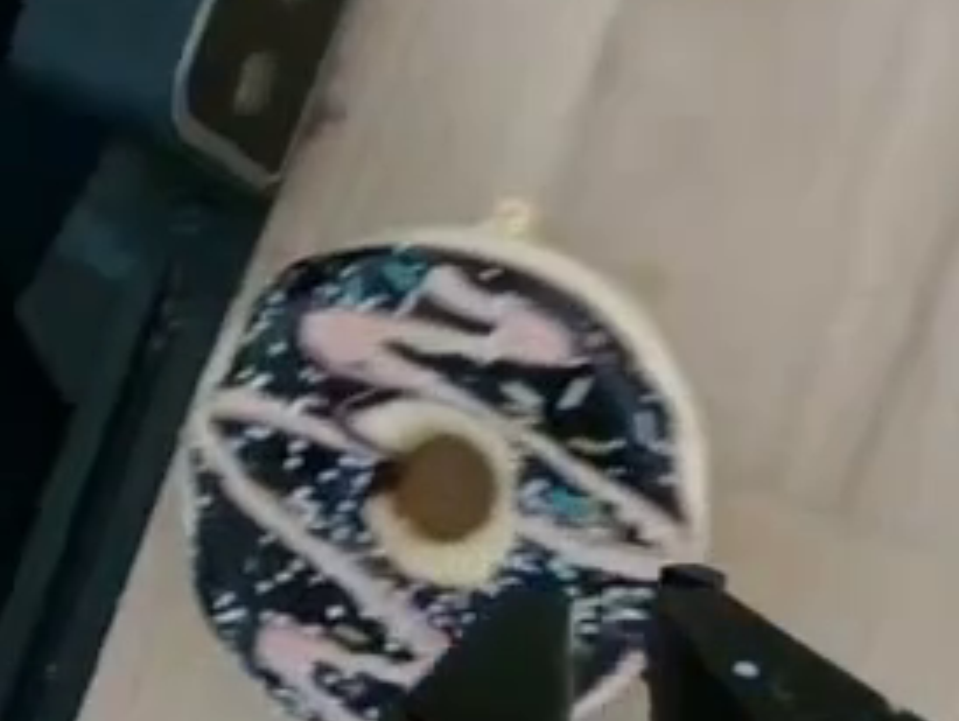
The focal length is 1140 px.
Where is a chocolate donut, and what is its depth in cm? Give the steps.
Pixel: (439, 481)
Endpoints: (188, 502), (703, 452)
Span in the image = √((703 − 188)² + (502 − 452)²) = 517 px
Real span ≈ 7.8 cm
Depth = focal length × real span ÷ span in the image = 1140 × 7.8 ÷ 517 = 17.2 cm
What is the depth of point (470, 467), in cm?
17.1
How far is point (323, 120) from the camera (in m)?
0.200
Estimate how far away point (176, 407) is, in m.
0.201
